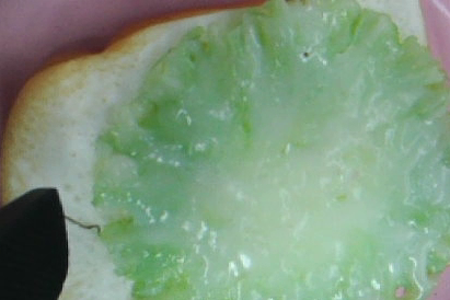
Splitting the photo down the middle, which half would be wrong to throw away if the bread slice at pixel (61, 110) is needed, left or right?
left
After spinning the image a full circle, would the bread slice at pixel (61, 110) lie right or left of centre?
left
